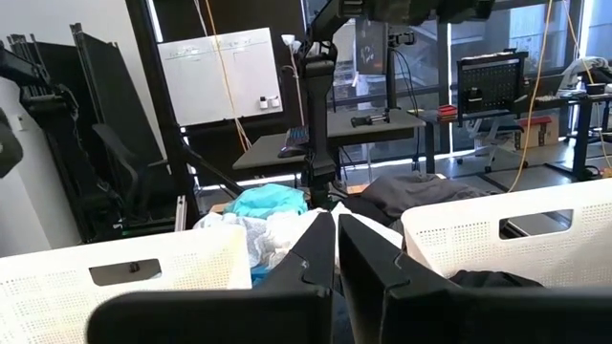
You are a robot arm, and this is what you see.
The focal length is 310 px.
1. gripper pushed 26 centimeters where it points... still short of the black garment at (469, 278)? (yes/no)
no
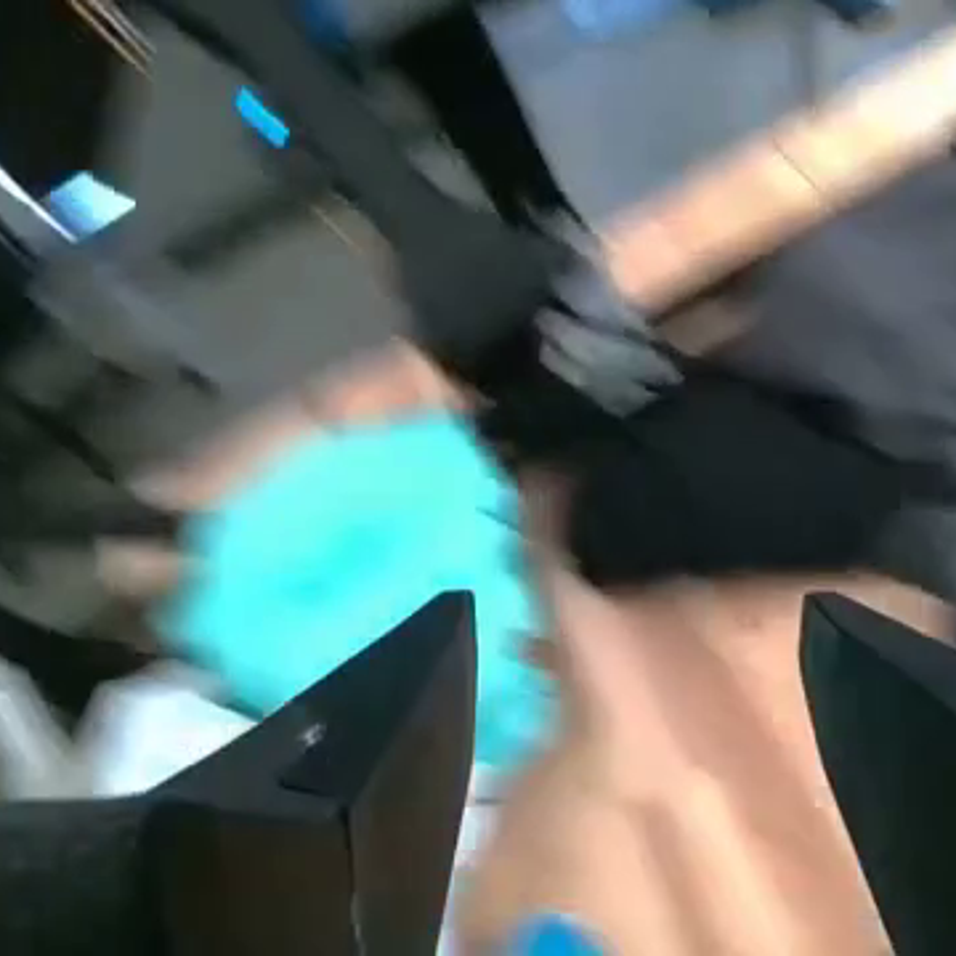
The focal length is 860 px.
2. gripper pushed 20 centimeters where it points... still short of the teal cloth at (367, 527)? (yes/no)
yes
